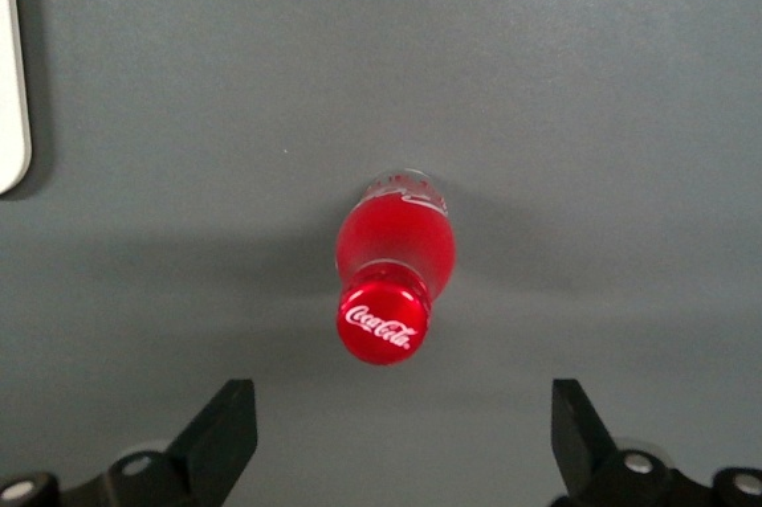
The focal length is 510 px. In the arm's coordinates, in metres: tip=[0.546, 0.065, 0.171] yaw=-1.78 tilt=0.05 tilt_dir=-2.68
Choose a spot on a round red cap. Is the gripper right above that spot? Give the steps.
Round red cap: at (384, 306)
Spot straight below the gripper: (407, 249)
Gap right in the image ≈ -0.003 m
Gap up in the image ≈ 0.029 m, after correcting for the viewing angle (in raw pixels, the point is below the landing spot)
Image right, in the arm's axes = (cos(yaw), sin(yaw)) = (cos(-1.78), sin(-1.78)) = (-0.208, -0.978)
Image up, in the arm's axes = (-sin(yaw), cos(yaw)) = (0.978, -0.208)
Move = gap right × image right + gap up × image up = -0.003 × (-0.208, -0.978) + 0.029 × (0.978, -0.208) = (0.029, -0.003) m
New position = tip + move = (0.546, 0.065) + (0.029, -0.003) = (0.575, 0.062) m
Distance to move = √(0.029² + (-0.003)²) = 0.029 m
Lined up (within 0.02 m)? 0.029 ≥ 0.02, so no
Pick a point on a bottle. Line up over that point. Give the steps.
Bottle: at (395, 252)
Spot straight below the gripper: (407, 249)
Gap right in the image ≈ -0.001 m
Gap up in the image ≈ 0.037 m
Image right, in the arm's axes = (cos(yaw), sin(yaw)) = (cos(-1.78), sin(-1.78)) = (-0.208, -0.978)
Image up, in the arm's axes = (-sin(yaw), cos(yaw)) = (0.978, -0.208)
Move = gap right × image right + gap up × image up = -0.001 × (-0.208, -0.978) + 0.037 × (0.978, -0.208) = (0.036, -0.007) m
New position = tip + move = (0.546, 0.065) + (0.036, -0.007) = (0.582, 0.058) m
Distance to move = √(0.036² + (-0.007)²) = 0.037 m
Already lined up (within 0.02 m)? 0.037 ≥ 0.02, so no
